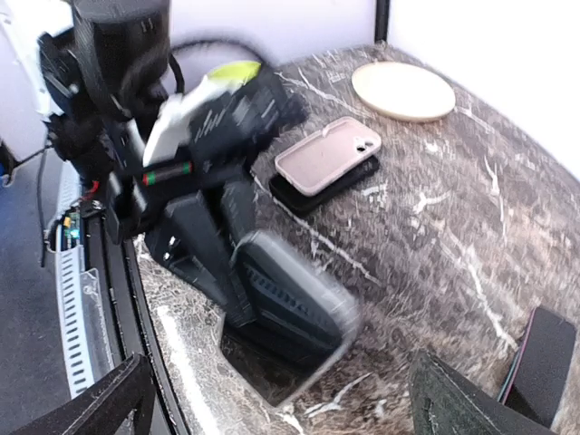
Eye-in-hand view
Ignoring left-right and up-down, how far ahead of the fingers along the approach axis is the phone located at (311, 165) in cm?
34.2 cm

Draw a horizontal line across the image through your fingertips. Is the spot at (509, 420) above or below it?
below

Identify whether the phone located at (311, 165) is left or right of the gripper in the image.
right

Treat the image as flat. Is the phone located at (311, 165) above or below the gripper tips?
above

